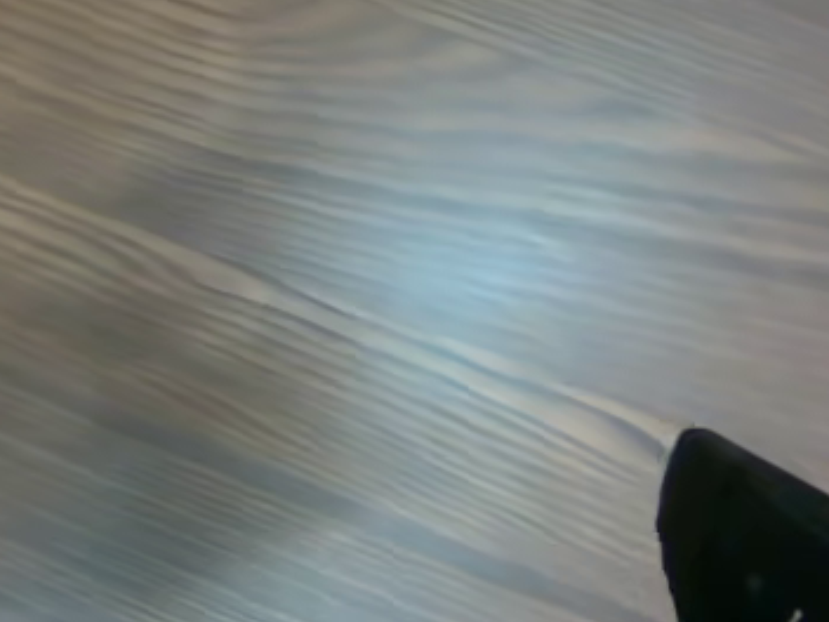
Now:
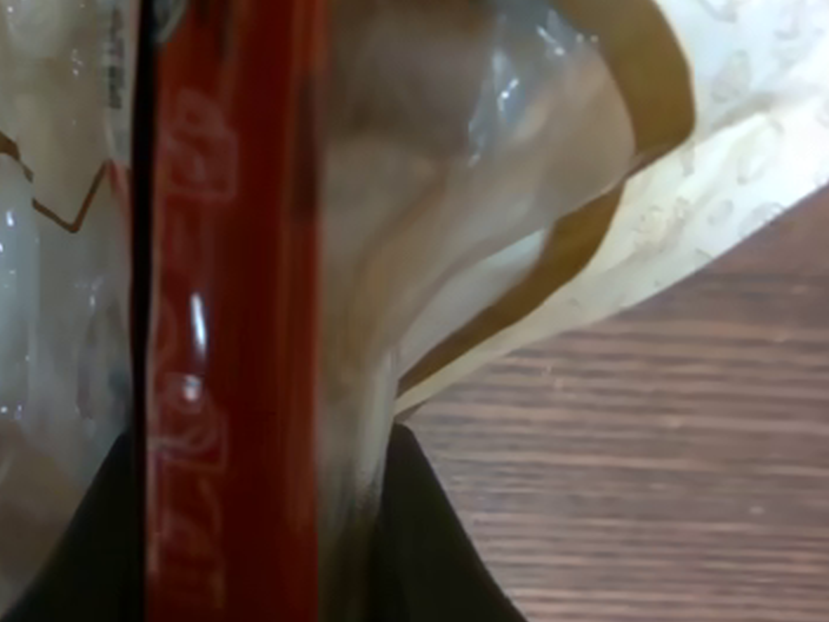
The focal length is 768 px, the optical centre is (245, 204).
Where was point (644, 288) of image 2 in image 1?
out of view
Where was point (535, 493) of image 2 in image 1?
out of view
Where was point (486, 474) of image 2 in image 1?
out of view
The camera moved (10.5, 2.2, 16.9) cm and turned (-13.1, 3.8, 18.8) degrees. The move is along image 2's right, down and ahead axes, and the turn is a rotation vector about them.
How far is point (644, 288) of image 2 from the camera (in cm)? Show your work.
Same point in image 1: out of view, so can't triangulate
Depth ≈ 15.6 cm
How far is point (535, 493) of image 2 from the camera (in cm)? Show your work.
Same point in image 1: out of view, so can't triangulate
Depth ≈ 16.2 cm
